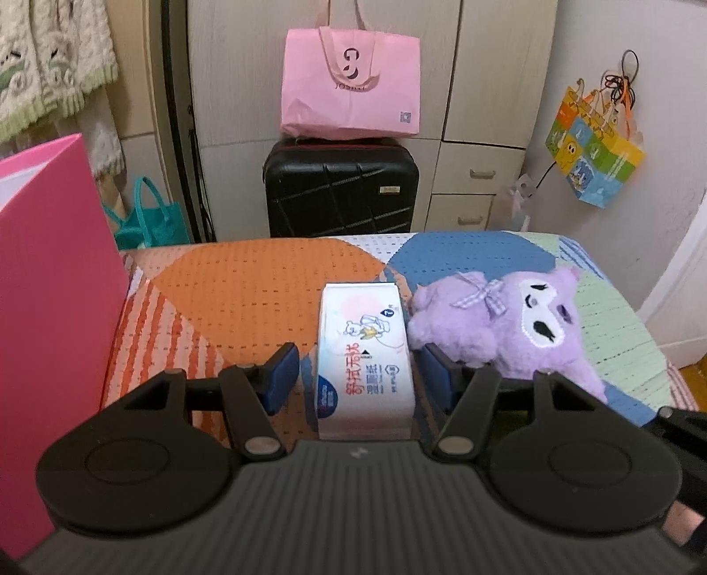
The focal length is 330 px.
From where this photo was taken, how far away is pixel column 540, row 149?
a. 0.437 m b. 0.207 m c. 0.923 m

c.

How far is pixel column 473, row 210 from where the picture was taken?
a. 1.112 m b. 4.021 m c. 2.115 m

a.

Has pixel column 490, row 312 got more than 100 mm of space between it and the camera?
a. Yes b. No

a.

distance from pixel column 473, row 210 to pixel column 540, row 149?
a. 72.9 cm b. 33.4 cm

b.

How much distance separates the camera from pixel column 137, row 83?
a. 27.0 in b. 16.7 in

a.

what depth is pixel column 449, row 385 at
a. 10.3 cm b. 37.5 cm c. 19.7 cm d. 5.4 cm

a.

